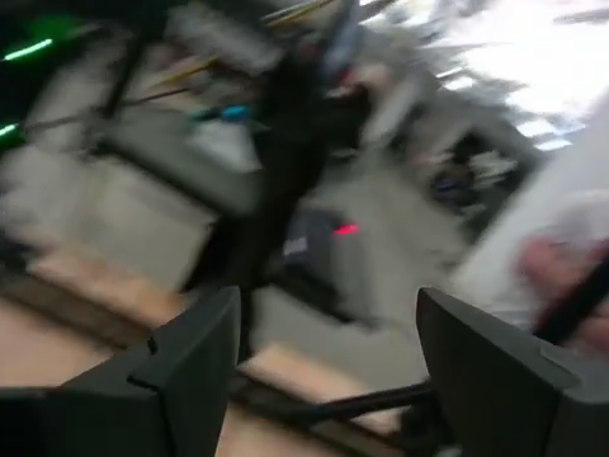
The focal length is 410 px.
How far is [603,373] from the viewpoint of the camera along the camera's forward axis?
0.063 m

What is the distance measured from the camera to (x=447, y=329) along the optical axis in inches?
3.49

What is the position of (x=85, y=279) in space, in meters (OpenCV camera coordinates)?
(-0.348, 0.082, 0.640)

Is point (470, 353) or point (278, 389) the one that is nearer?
point (470, 353)

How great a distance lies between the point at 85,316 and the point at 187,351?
0.592 m

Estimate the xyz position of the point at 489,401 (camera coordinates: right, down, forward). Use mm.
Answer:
(33, 31, 74)

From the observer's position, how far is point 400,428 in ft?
2.407

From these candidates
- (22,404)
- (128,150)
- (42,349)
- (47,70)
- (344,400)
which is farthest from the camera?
(128,150)

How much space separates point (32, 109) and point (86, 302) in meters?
0.419

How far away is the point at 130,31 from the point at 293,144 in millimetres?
202

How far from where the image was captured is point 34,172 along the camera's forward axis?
225.8cm

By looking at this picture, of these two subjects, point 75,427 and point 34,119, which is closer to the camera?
point 75,427

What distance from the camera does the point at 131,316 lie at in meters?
0.616

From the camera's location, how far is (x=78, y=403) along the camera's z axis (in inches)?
1.52

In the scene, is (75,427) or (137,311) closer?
(75,427)

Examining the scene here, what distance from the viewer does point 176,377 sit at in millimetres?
63

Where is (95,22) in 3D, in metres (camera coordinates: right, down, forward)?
(-0.127, -0.125, 0.245)

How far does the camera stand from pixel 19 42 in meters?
0.229

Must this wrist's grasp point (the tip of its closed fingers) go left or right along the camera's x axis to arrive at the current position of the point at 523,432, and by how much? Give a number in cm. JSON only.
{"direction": "right", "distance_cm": 2.8}

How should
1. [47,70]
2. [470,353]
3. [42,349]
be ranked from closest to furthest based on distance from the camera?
[470,353] → [47,70] → [42,349]

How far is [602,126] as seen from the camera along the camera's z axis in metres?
3.251

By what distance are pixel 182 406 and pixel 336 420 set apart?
661mm

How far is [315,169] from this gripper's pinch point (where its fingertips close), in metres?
0.354

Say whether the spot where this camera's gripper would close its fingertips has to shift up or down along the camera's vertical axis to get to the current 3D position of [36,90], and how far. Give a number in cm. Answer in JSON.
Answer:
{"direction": "up", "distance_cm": 10.5}

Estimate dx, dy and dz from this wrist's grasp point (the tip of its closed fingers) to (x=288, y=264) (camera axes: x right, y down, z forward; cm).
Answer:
(-4.2, 5.9, 78.3)

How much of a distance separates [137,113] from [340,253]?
612 mm

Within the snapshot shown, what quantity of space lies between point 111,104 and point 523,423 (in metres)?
0.937
